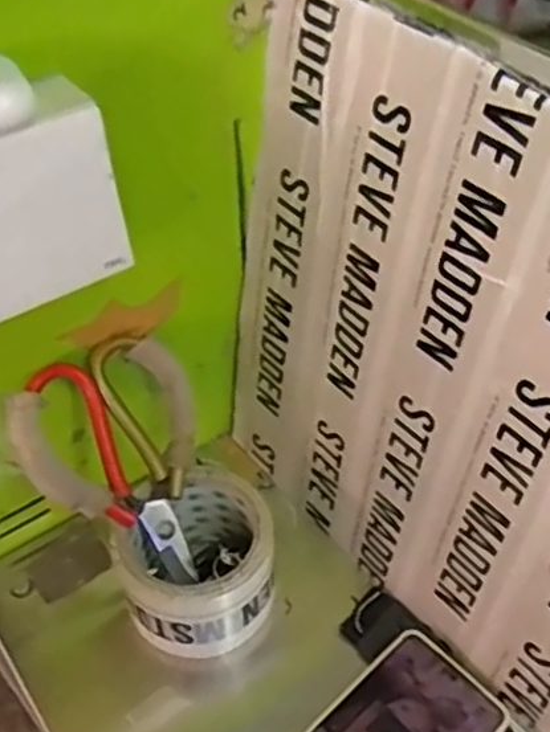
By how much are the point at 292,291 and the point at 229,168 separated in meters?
0.082

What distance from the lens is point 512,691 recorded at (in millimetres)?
455

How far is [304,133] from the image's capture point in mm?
451

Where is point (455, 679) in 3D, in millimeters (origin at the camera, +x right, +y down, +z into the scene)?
(109, 189, 473)

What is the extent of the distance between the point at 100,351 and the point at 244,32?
0.204 meters

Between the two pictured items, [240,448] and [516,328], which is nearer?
[516,328]

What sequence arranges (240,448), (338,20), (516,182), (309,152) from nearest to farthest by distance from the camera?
(516,182) → (338,20) → (309,152) → (240,448)

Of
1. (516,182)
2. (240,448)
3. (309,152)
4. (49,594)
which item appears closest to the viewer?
(516,182)

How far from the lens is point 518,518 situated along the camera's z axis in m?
0.405

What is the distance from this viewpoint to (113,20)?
0.398 m

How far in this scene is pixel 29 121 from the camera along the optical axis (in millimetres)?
350

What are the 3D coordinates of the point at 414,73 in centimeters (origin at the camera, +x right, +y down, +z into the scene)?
(6.3, -13.2, 37.0)

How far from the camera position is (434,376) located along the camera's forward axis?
0.426 metres

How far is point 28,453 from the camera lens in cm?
46.7

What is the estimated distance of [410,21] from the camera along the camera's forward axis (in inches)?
14.55

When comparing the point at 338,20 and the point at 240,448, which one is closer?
the point at 338,20

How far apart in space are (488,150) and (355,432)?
20.4 cm

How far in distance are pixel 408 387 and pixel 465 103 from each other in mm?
155

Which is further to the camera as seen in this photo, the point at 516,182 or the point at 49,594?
the point at 49,594

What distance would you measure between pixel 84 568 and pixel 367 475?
21.4 centimetres

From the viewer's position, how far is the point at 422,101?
1.220 feet

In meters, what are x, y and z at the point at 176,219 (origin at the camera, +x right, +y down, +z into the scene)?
(-0.058, -0.087, 0.490)

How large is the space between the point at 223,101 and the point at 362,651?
34.2 cm
